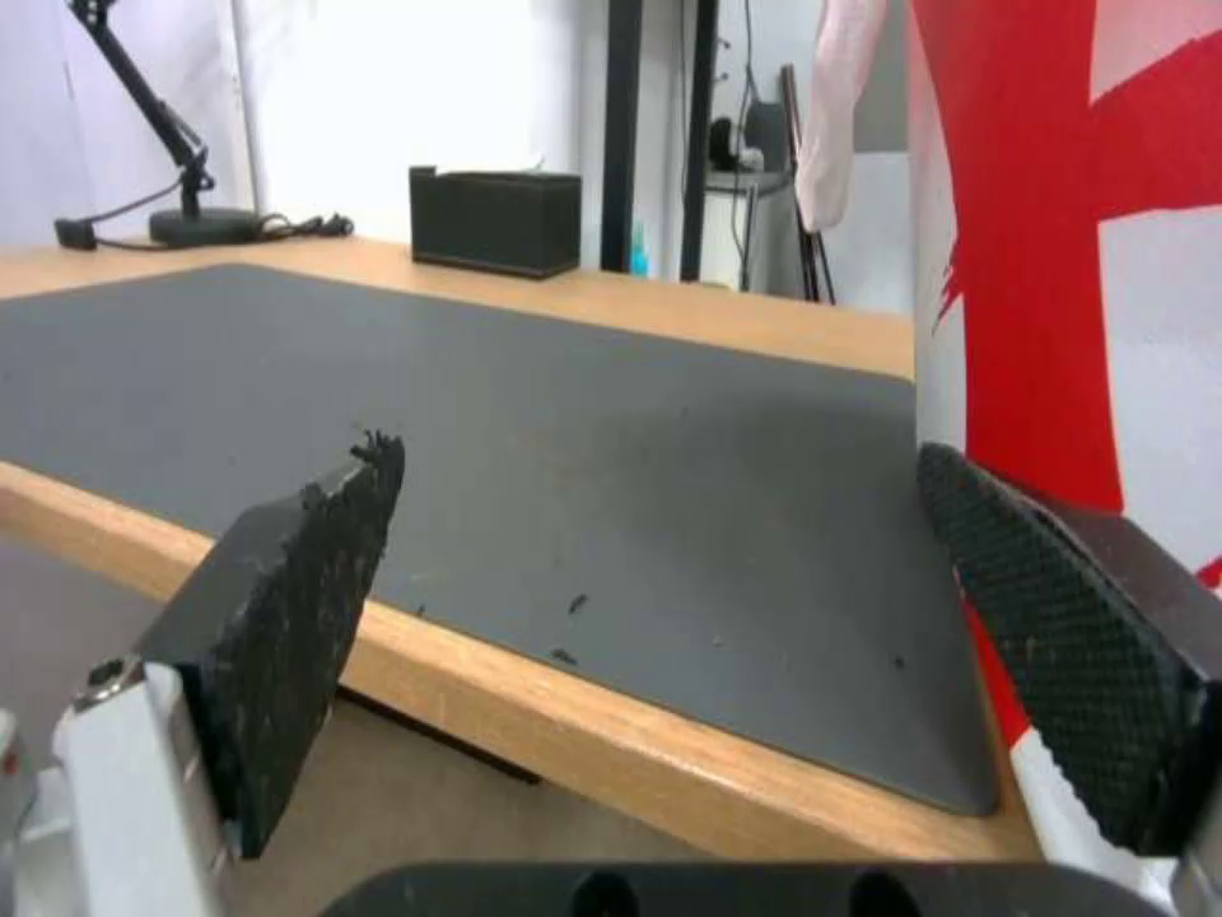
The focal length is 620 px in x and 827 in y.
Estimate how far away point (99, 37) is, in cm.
87.5
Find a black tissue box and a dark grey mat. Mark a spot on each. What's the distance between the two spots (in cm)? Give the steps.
Black tissue box: at (493, 219), depth ≈ 80.1 cm
Dark grey mat: at (511, 433), depth ≈ 41.2 cm
Difference across the image ≈ 23.7 cm
Depth difference = 80.1 - 41.2 = 38.9 cm
Total distance = √(difference across the image² + depth difference²) = √(23.7² + 38.9²) = 45.6 cm
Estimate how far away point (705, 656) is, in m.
0.246
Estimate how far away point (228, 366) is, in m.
0.491
